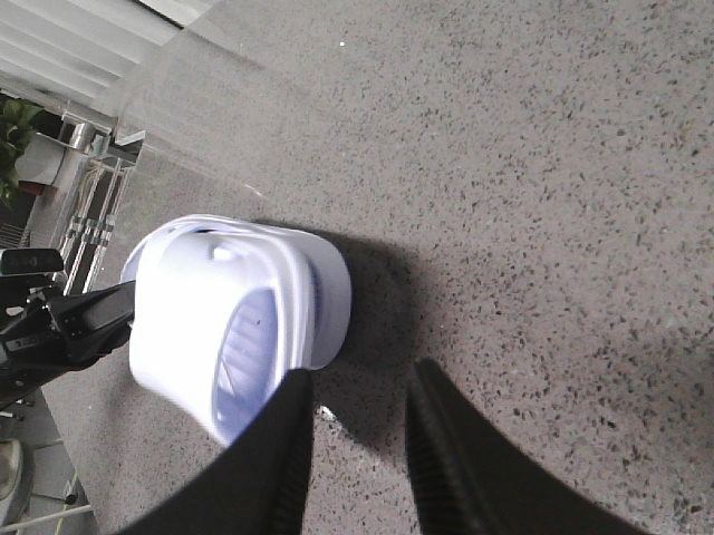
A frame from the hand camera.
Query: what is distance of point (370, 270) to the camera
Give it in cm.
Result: roughly 31.9 cm
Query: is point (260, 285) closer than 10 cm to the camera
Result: nope
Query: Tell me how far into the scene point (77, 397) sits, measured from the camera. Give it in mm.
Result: roughly 726 mm
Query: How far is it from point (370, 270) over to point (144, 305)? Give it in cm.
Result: roughly 13.5 cm
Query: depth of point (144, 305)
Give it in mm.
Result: roughly 322 mm
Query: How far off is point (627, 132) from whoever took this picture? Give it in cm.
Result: roughly 21.8 cm
